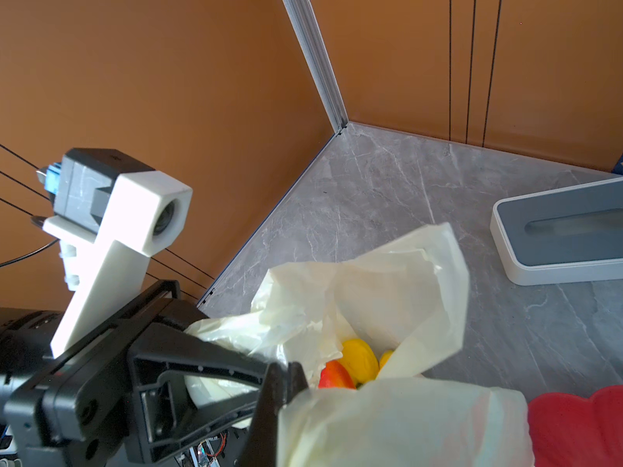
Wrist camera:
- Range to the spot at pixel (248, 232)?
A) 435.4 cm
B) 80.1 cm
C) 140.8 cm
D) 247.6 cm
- B
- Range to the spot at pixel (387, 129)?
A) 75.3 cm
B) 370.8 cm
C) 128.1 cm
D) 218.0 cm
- A
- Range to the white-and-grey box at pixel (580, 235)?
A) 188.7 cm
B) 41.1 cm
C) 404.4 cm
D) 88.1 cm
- B
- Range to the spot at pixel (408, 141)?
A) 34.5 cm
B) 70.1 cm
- B
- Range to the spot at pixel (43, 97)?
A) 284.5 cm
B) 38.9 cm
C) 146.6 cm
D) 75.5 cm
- B
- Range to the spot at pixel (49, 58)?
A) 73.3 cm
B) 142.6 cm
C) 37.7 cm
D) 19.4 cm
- C
